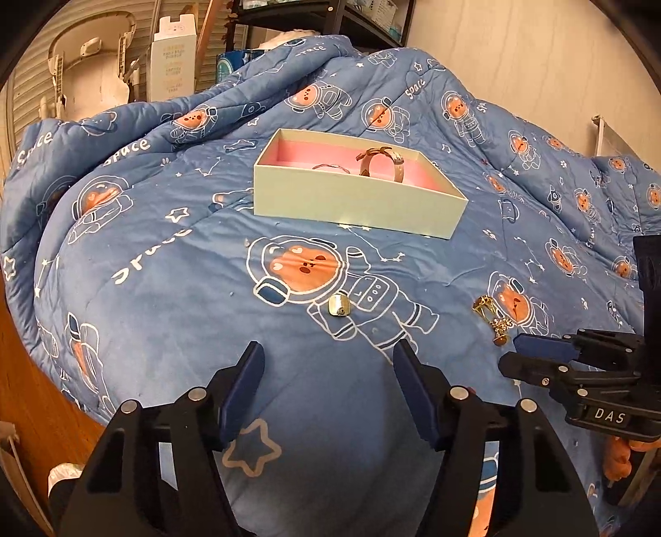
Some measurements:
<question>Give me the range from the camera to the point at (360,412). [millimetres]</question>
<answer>106</answer>
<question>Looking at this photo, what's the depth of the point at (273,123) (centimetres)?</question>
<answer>37</answer>
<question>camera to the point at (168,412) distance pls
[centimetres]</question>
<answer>6</answer>
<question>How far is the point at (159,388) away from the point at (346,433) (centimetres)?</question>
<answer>9</answer>
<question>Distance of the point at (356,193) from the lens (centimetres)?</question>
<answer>21</answer>
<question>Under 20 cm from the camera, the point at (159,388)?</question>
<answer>yep</answer>
